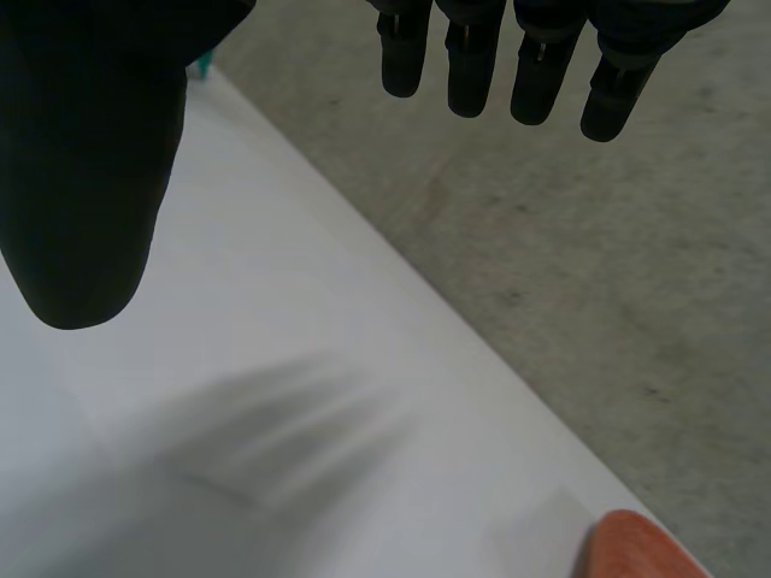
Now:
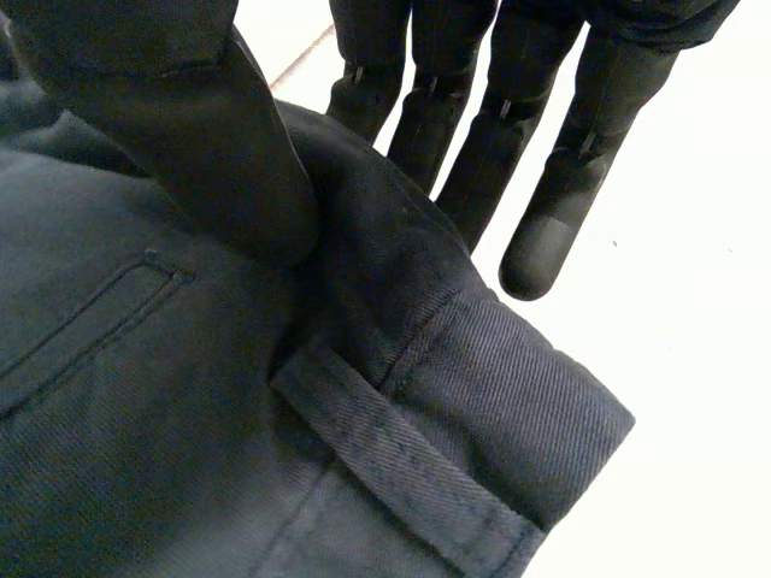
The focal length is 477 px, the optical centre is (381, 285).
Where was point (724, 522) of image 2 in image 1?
out of view
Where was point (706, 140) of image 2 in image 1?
out of view
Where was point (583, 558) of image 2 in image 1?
[651, 333]
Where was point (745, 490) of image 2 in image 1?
out of view
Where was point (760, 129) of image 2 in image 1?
out of view
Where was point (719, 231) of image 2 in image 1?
out of view
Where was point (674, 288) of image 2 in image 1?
[705, 42]
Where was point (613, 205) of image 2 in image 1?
out of view
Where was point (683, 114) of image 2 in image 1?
out of view
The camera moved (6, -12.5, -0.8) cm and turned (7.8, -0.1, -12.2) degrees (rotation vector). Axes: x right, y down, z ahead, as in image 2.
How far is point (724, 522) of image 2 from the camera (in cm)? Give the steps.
In image 1: out of view, so can't triangulate
Estimated depth ≈ 51.9 cm
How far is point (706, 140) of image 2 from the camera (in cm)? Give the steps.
In image 1: out of view, so can't triangulate
Estimated depth ≈ 59.8 cm
